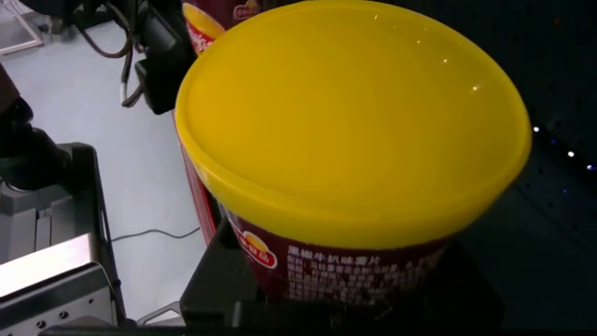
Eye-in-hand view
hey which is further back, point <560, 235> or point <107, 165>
point <107, 165>

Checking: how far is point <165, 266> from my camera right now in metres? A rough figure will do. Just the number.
1.3

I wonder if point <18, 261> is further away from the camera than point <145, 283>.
No

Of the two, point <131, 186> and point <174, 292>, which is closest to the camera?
point <174, 292>

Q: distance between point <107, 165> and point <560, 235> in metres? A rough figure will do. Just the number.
1.9

